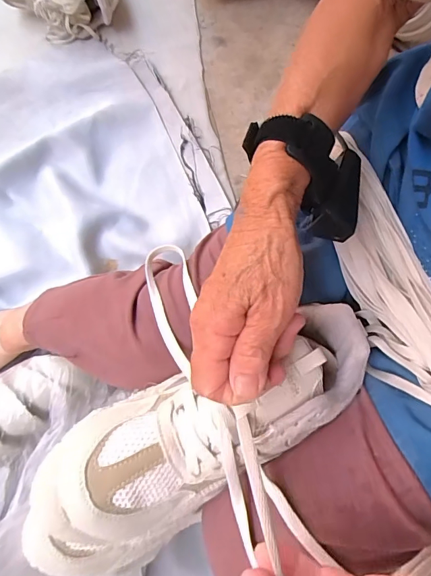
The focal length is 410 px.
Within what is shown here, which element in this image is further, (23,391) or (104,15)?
(104,15)

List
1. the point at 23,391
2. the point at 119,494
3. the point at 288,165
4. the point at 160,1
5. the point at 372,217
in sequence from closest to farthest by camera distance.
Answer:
the point at 288,165
the point at 119,494
the point at 372,217
the point at 23,391
the point at 160,1

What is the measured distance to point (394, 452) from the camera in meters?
0.297

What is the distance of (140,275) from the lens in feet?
1.360

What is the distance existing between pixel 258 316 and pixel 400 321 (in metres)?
0.150

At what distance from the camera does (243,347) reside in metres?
0.239

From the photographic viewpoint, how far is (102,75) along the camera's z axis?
0.797m

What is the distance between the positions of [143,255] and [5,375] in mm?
260

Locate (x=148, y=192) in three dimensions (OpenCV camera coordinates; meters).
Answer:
(-0.121, -0.178, 0.757)

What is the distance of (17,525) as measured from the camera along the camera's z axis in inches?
18.13

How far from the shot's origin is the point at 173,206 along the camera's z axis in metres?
0.745

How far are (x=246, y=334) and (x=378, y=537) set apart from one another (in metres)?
0.169

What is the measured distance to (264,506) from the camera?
9.48 inches

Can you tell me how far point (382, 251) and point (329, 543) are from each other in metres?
0.205

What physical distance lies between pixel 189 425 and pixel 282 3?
37.04 inches

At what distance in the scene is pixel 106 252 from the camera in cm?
70.6

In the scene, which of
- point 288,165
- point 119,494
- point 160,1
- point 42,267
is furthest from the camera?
point 160,1

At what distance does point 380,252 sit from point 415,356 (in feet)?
0.276

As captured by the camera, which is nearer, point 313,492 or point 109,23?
point 313,492

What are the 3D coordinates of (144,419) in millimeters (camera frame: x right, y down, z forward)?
(-47, 88, 308)

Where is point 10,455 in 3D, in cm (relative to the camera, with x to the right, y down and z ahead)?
(-23.4, 18.7, 54.0)

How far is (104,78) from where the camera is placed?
0.796 metres

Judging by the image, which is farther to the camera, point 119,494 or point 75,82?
point 75,82
